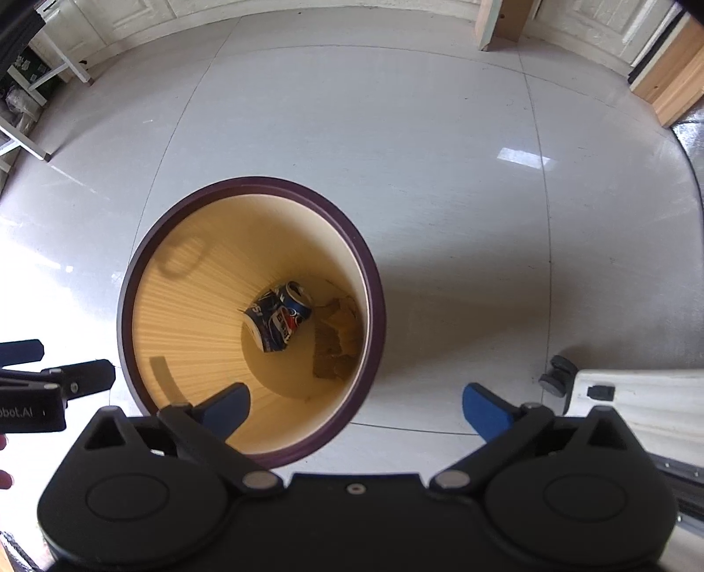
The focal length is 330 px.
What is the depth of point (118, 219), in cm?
55.0
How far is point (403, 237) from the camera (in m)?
0.509
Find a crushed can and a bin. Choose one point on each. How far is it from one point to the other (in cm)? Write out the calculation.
Crushed can: pixel (278, 317), depth ~ 46.6 cm
Bin: pixel (131, 281), depth ~ 25.5 cm
Gap across the image ~ 10.5 cm
Depth gap = 46.6 - 25.5 = 21.1 cm
Straight-line distance = sqrt(gap across the image**2 + depth gap**2) = sqrt(10.5**2 + 21.1**2) = 23.6 cm
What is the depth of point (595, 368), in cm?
45.8
